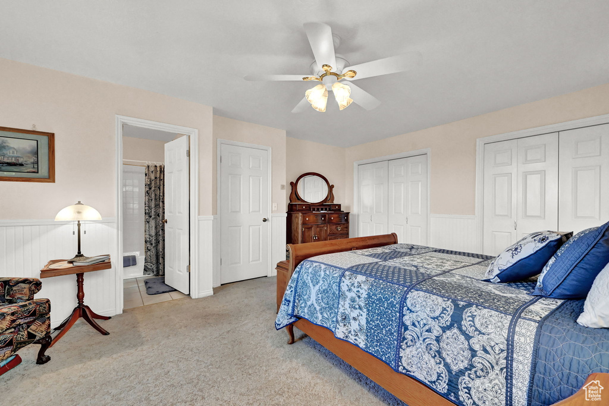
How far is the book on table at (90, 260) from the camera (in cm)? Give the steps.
Endpoints: (72, 264), (109, 257)
Physical size ≈ 33.7 cm
Size in pixels = √((109 − 72)² + (264 − 257)²) = 38 px
Focal length ≈ 270 px
Depth = focal length × physical size / size in pixels = 270 × 33.7 / 38 = 239.4 cm
